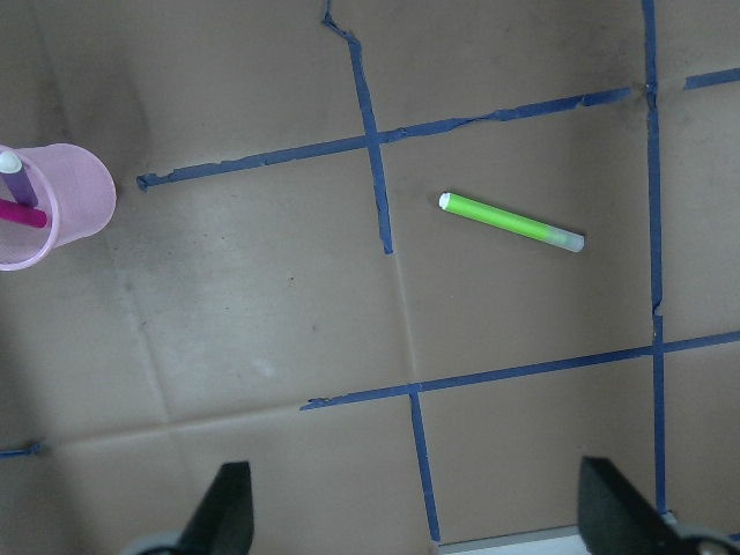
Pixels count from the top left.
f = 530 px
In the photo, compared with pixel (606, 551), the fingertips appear higher.
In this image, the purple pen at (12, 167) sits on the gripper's left.
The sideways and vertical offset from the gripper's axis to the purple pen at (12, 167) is 0.250 meters to the left and 0.113 meters up.
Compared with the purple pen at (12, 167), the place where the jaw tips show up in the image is lower.
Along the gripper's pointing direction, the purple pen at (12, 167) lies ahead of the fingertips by 0.202 meters.
